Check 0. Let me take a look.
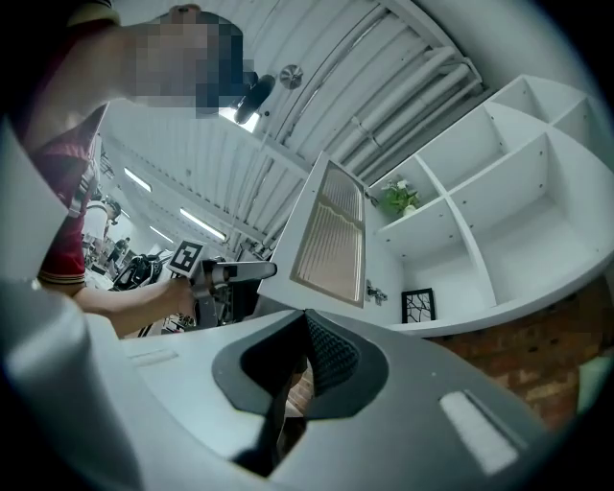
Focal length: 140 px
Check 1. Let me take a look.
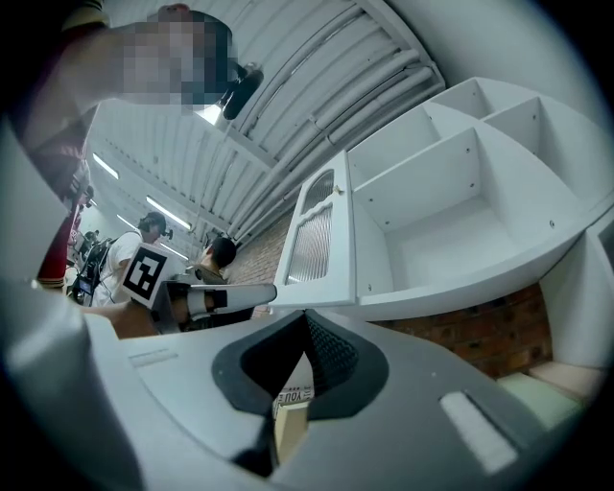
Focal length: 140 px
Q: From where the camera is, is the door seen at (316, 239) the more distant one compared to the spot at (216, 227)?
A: no
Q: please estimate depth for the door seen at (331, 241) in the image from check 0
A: 381 mm
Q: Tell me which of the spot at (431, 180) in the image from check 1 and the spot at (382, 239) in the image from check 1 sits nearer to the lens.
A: the spot at (431, 180) in the image from check 1
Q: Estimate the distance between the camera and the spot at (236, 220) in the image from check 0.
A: 2918 mm
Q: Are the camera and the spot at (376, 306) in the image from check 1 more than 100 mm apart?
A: yes
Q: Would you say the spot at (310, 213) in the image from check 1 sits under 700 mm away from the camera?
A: yes
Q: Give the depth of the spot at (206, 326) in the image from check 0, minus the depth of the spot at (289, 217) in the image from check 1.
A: -1502 mm
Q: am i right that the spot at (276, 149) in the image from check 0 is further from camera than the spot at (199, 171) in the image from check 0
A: no
